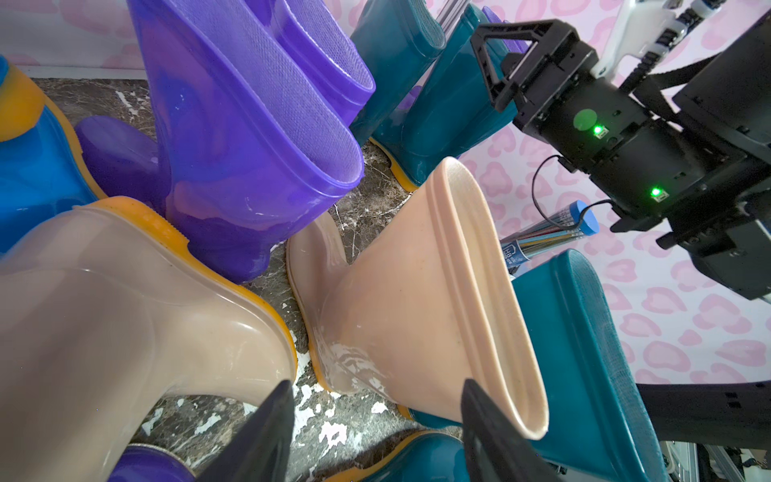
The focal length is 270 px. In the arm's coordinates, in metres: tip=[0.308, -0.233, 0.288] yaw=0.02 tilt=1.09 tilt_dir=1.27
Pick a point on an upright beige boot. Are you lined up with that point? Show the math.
Upright beige boot: at (417, 299)
Going straight down, the gripper lands at: (249, 404)
Error right in the image ≈ 0.062 m
Error up in the image ≈ 0.057 m
Image right, in the arm's axes = (cos(yaw), sin(yaw)) = (cos(0.02), sin(0.02)) = (1.000, 0.020)
Image up, in the arm's axes = (-sin(yaw), cos(yaw)) = (-0.020, 1.000)
Move = error right × image right + error up × image up = 0.062 × (1.000, 0.020) + 0.057 × (-0.020, 1.000) = (0.061, 0.058) m
New position = tip + move = (0.308, -0.233) + (0.061, 0.058) = (0.369, -0.175) m
Length of the move = √(0.061² + 0.058²) = 0.084 m
Lined up (within 0.02 m)? 0.084 ≥ 0.02, so no
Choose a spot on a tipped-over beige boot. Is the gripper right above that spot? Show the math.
Tipped-over beige boot: at (124, 299)
Going straight down, the gripper lands at: (249, 404)
Error right in the image ≈ -0.110 m
Error up in the image ≈ 0.054 m
Image right, in the arm's axes = (cos(yaw), sin(yaw)) = (cos(0.02), sin(0.02)) = (1.000, 0.020)
Image up, in the arm's axes = (-sin(yaw), cos(yaw)) = (-0.020, 1.000)
Move = error right × image right + error up × image up = -0.110 × (1.000, 0.020) + 0.054 × (-0.020, 1.000) = (-0.111, 0.052) m
New position = tip + move = (0.308, -0.233) + (-0.111, 0.052) = (0.197, -0.181) m
Length of the move = √((-0.111)² + 0.052²) = 0.123 m
Lined up (within 0.02 m)? 0.123 ≥ 0.02, so no
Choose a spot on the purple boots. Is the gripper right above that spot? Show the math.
Purple boots: at (250, 137)
Going straight down, the gripper lands at: (249, 404)
Error right in the image ≈ -0.063 m
Error up in the image ≈ 0.113 m
Image right, in the arm's axes = (cos(yaw), sin(yaw)) = (cos(0.02), sin(0.02)) = (1.000, 0.020)
Image up, in the arm's axes = (-sin(yaw), cos(yaw)) = (-0.020, 1.000)
Move = error right × image right + error up × image up = -0.063 × (1.000, 0.020) + 0.113 × (-0.020, 1.000) = (-0.065, 0.112) m
New position = tip + move = (0.308, -0.233) + (-0.065, 0.112) = (0.243, -0.121) m
Length of the move = √((-0.065)² + 0.112²) = 0.129 m
Lined up (within 0.02 m)? 0.129 ≥ 0.02, so no
